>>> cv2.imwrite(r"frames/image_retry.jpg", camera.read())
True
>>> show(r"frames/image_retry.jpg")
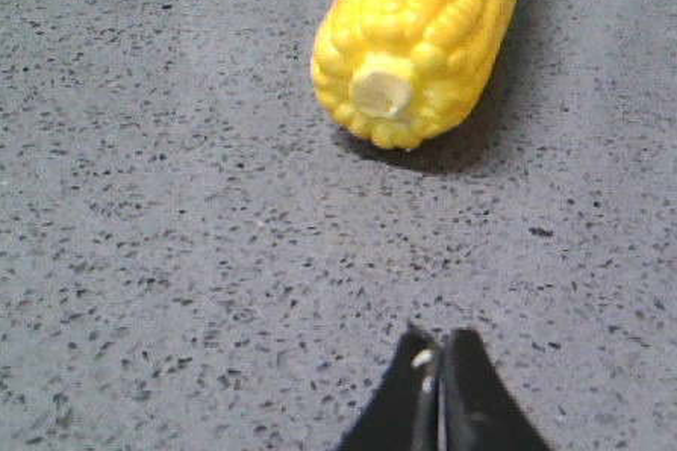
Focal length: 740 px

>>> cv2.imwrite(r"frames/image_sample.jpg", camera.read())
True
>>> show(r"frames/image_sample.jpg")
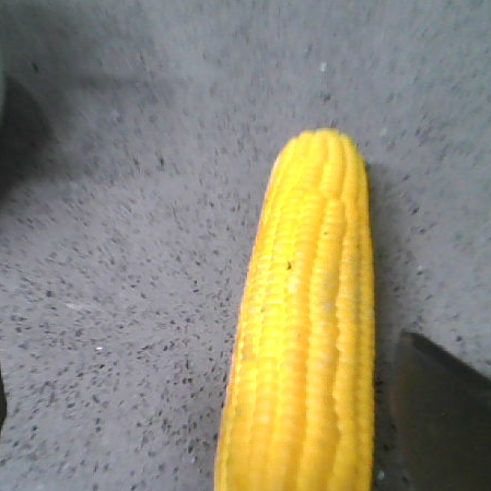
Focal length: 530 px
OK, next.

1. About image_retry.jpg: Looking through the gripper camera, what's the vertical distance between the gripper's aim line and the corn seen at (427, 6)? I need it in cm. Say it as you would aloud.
five centimetres up
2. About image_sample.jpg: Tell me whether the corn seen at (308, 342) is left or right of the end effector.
right
